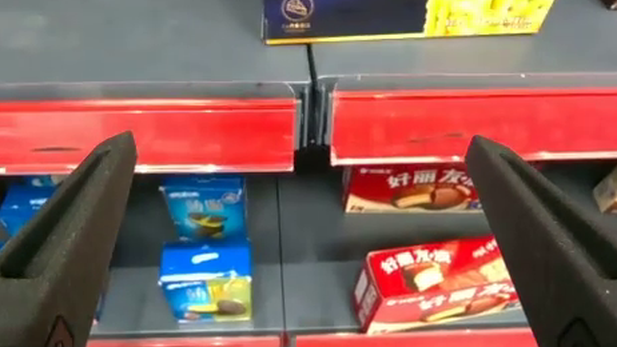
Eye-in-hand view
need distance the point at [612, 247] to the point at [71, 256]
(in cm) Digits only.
10.3

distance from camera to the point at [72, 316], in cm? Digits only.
8.1

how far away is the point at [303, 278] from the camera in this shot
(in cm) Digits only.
58.1

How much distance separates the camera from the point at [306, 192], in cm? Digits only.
65.9

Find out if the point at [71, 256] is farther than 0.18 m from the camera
nope

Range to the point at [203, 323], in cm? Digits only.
52.6

